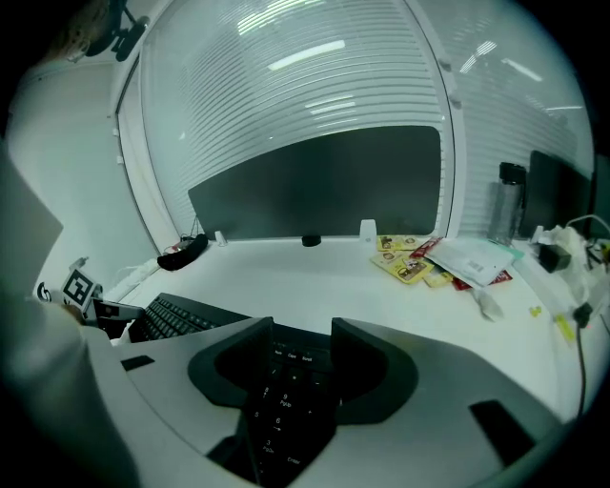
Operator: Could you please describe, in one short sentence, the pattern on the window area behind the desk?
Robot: It has thin, closely spaced horizontal lines from the slatted blinds.
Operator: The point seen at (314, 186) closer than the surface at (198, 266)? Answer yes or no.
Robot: yes
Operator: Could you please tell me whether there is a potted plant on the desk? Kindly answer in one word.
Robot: No
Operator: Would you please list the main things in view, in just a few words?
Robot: Desk, monitor, keyboard, snack packets, bottle, cables, blinds
